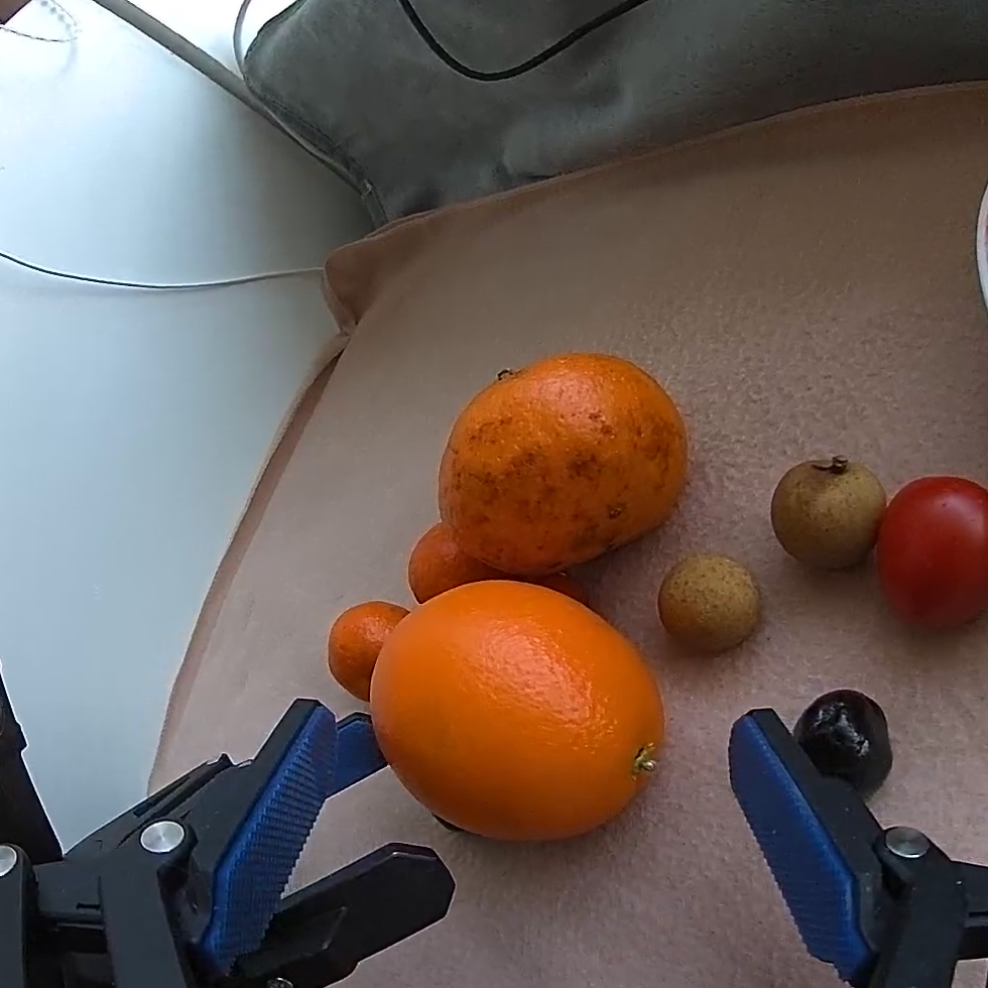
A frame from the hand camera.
**Is the rougher big orange @ 563,464 wider than a width of 2 in? Reply YES or NO.**
YES.

**Find the rougher big orange @ 563,464 in the image. Is the cherry tomato @ 943,549 to the right or left of it?**
Right.

**Which vertical direction in the frame gets the big smooth orange @ 517,711 over to the cherry tomato @ 943,549?**
Up.

**Which direction, right or left, gets the big smooth orange @ 517,711 over to the cherry tomato @ 943,549?**
Right.

**quick one: in the image, would the rougher big orange @ 563,464 go down or up to get to the big smooth orange @ 517,711?**
Down.

